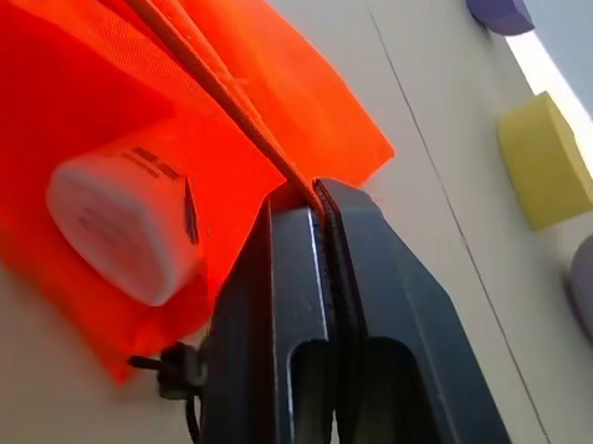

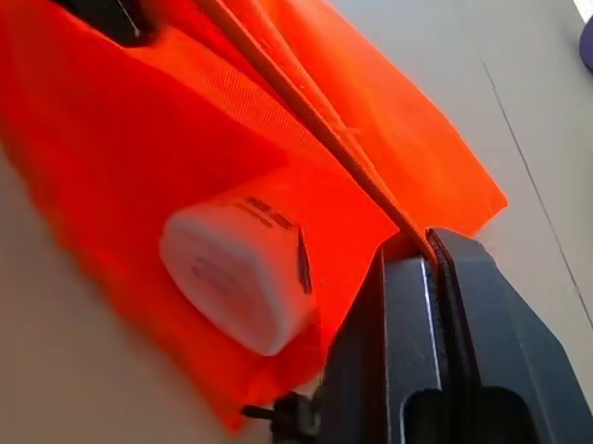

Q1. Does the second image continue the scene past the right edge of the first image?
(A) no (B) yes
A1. (A)

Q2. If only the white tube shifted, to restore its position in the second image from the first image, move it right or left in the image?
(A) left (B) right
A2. (B)

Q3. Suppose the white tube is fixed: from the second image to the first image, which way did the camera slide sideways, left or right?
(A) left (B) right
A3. (B)

